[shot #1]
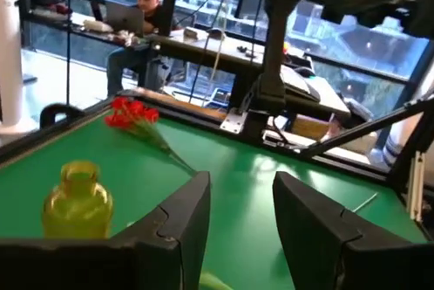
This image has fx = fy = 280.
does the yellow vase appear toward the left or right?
left
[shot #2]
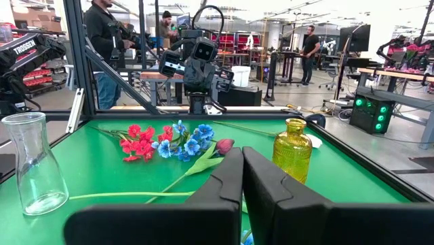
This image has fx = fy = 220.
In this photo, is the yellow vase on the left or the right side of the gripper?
right
